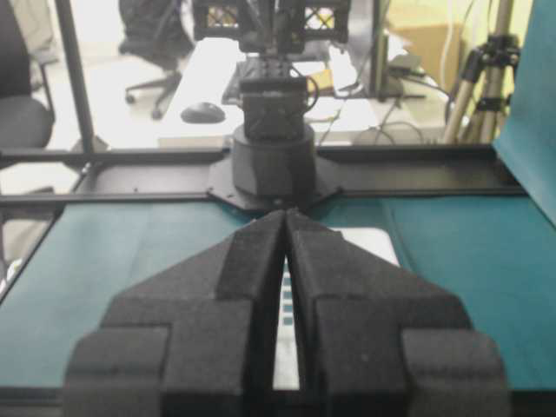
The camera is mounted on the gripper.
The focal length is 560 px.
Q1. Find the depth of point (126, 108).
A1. I'd estimate 228.3 cm.

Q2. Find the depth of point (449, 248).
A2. I'd estimate 70.1 cm.

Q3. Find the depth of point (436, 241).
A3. I'd estimate 71.2 cm.

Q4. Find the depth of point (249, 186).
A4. I'd estimate 76.0 cm.

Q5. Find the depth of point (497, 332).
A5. I'd estimate 56.7 cm.

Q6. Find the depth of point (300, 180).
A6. I'd estimate 75.6 cm.

